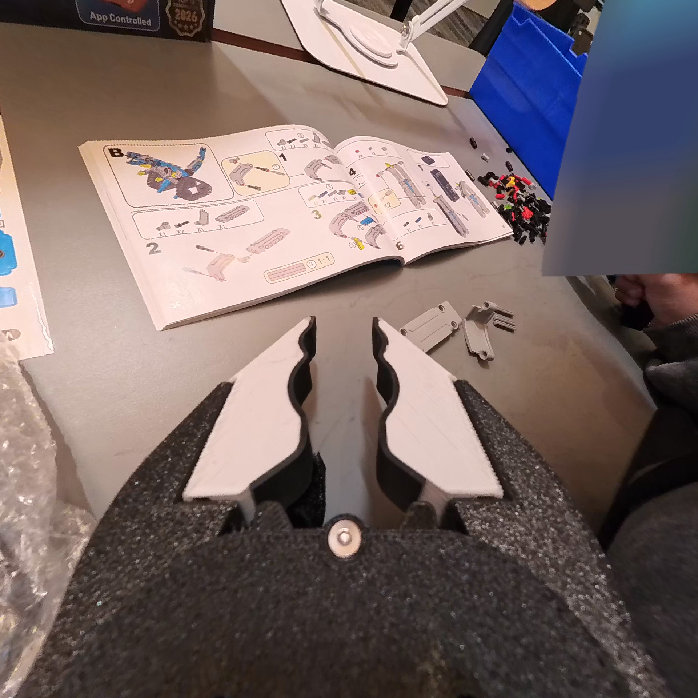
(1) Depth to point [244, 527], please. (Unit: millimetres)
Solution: 64 millimetres.
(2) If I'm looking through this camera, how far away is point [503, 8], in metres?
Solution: 1.066 metres.
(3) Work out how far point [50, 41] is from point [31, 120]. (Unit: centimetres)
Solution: 7.8 centimetres.
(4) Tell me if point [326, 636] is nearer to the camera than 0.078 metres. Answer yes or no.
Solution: Yes.
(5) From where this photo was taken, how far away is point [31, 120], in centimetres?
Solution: 16.4 centimetres.
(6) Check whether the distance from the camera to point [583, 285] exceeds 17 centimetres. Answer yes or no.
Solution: Yes.
